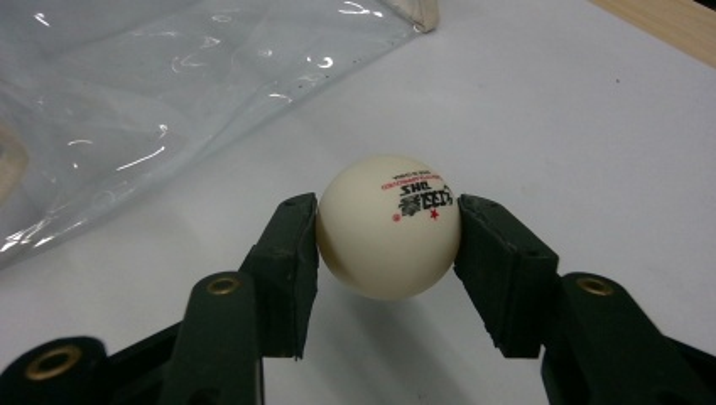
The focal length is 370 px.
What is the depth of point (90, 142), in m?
0.167
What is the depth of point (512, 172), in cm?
16.3
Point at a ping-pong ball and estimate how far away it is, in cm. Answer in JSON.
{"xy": [389, 226], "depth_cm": 7.3}
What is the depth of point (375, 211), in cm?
7.4
